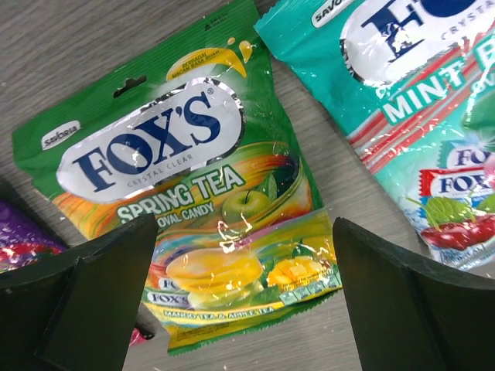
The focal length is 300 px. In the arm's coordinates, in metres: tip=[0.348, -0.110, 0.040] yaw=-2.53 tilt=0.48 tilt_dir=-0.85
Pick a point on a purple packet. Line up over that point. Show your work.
Purple packet: at (25, 243)
Where the gripper would land: (242, 221)
Error right in the picture ≈ -0.128 m
Error up in the picture ≈ -0.027 m
Picture right, in the arm's axes = (cos(yaw), sin(yaw)) = (cos(-2.53), sin(-2.53)) = (-0.819, -0.574)
Picture up, in the arm's axes = (-sin(yaw), cos(yaw)) = (0.574, -0.819)
Move = error right * picture right + error up * picture up = -0.128 * (-0.819, -0.574) + (-0.027) * (0.574, -0.819) = (0.089, 0.096) m
Goal = tip + move = (0.348, -0.110) + (0.089, 0.096) = (0.437, -0.014) m
Length of the move = sqrt(0.089^2 + 0.096^2) = 0.131 m
Lined up before the move (within 0.02 m)? 0.131 >= 0.02, so no
